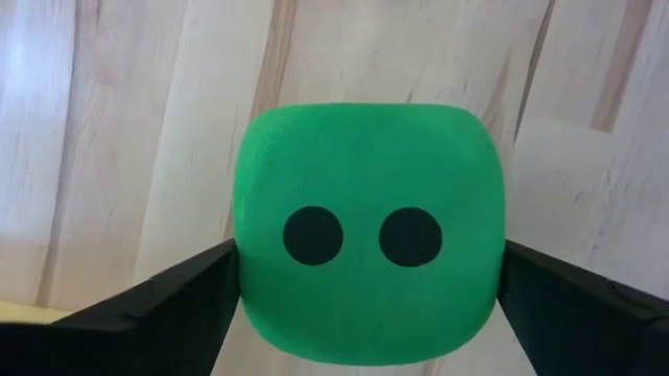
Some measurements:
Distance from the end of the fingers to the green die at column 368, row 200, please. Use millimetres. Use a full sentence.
Measured at the fingertips, my distance to the green die is 26 mm.
